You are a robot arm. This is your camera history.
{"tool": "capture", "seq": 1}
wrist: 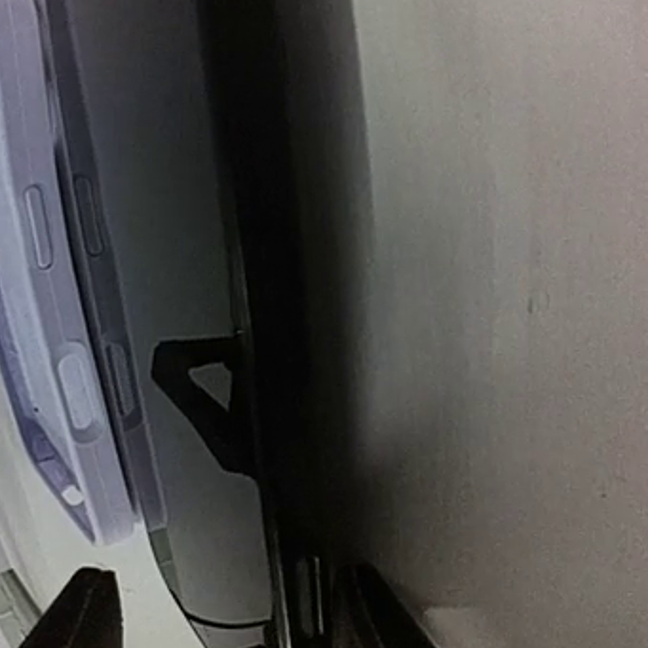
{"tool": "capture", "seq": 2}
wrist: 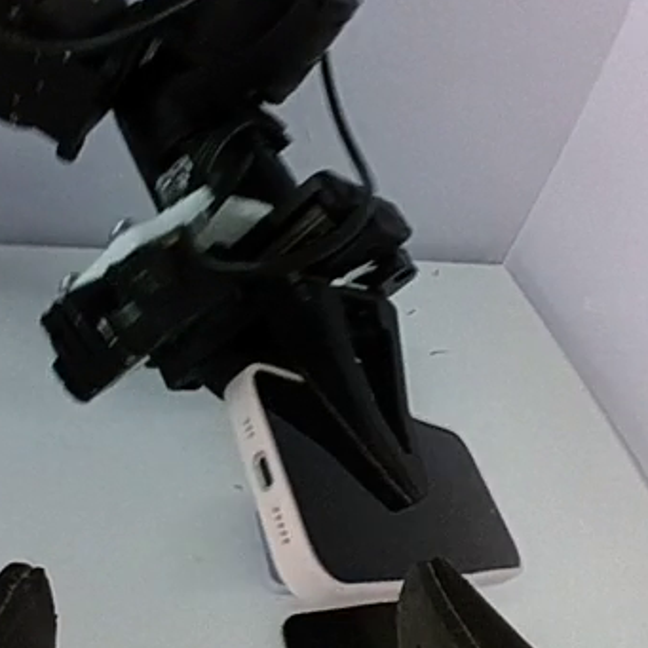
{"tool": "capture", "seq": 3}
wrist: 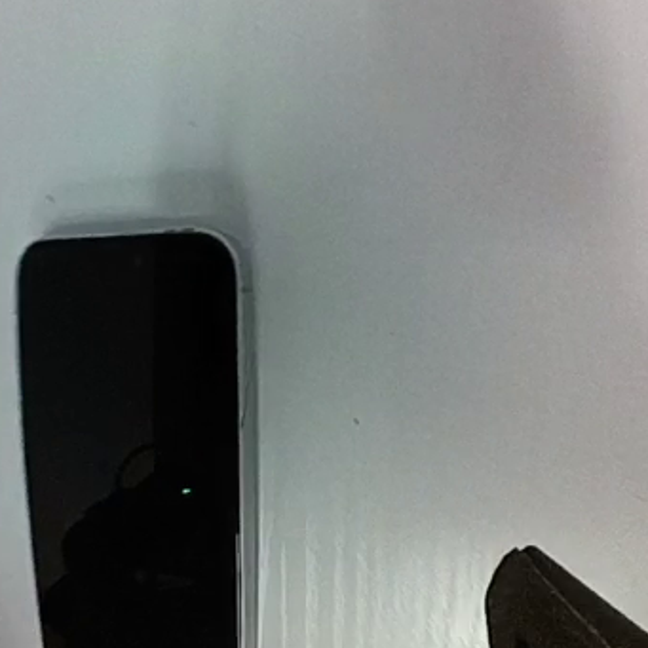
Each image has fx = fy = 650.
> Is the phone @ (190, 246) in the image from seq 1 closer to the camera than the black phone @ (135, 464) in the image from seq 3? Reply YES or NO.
YES
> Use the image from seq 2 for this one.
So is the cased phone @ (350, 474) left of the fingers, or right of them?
right
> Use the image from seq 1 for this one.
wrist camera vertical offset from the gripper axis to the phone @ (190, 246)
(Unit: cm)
5.4 up
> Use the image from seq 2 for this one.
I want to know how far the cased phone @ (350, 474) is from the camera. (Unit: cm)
18.6
